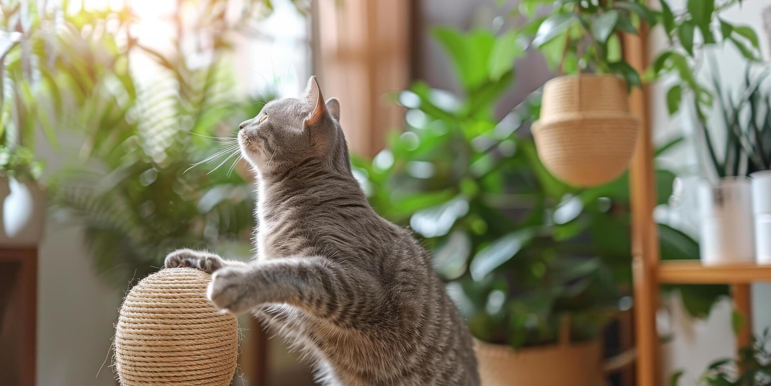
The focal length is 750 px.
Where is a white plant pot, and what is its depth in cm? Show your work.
Pixel: (726, 221)
Opposite edges: (726, 177), (727, 262)
Apparent size = √((727 − 726)² + (262 − 177)²) = 85 px
True size ≈ 15.0 cm
Distance = focal length × true size ÷ apparent size = 750 × 15.0 ÷ 85 = 132.4 cm
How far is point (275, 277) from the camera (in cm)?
91.8
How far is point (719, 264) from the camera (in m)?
1.331
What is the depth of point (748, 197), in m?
1.313
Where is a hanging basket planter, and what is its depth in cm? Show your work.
Pixel: (586, 129)
Opposite edges: (585, 186), (586, 75)
Apparent size = √((586 − 585)² + (186 − 75)²) = 111 px
True size ≈ 20.1 cm
Distance = focal length × true size ÷ apparent size = 750 × 20.1 ÷ 111 = 135.8 cm
